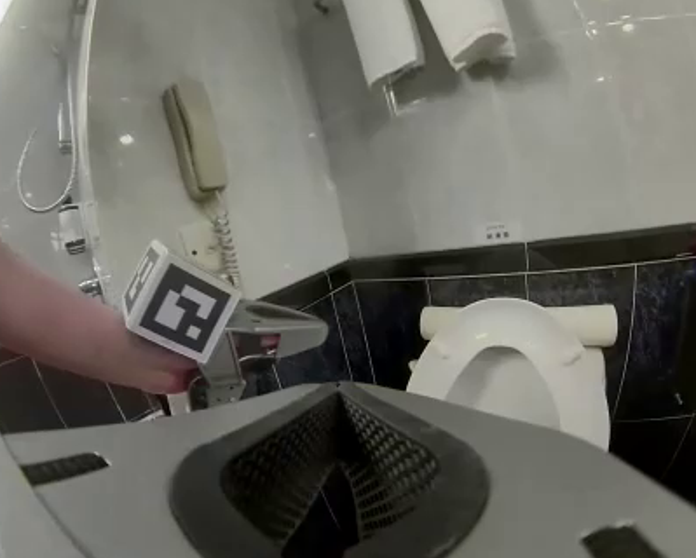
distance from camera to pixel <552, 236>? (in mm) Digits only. 454
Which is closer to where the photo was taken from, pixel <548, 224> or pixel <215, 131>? pixel <215, 131>
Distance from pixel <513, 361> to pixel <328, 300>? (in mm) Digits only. 455
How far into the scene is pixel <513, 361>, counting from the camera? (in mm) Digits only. 369
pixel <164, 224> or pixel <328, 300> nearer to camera pixel <164, 224>
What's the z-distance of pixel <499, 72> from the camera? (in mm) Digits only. 388
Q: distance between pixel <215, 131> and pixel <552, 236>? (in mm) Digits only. 665
